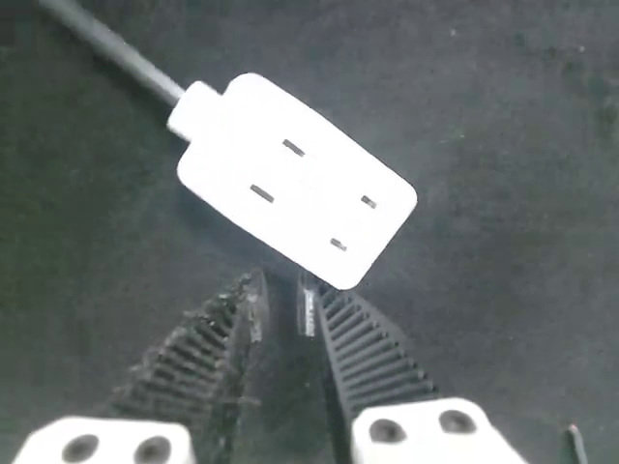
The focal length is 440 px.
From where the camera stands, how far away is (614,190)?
0.433ft

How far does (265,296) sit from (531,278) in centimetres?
8.2

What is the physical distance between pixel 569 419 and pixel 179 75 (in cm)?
16.9

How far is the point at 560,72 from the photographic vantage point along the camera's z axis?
11.9 centimetres

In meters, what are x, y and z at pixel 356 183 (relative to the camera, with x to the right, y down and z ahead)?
(0.012, -0.010, 0.103)

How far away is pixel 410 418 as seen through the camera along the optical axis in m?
0.08

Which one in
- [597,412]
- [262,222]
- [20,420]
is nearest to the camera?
[262,222]

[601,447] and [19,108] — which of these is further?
[601,447]

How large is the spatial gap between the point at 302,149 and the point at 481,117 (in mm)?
54

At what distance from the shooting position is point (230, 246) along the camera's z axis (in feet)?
0.39

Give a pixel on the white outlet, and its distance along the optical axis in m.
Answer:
[295, 185], 0.101 m

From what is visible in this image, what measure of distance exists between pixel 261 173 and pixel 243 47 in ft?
0.10

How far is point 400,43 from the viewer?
0.11m

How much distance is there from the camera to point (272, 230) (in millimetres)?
102

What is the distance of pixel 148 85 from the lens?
0.345ft

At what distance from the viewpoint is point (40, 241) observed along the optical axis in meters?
0.11

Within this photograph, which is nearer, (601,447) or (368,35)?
(368,35)

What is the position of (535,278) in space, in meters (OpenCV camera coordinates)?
(0.072, 0.016, 0.136)
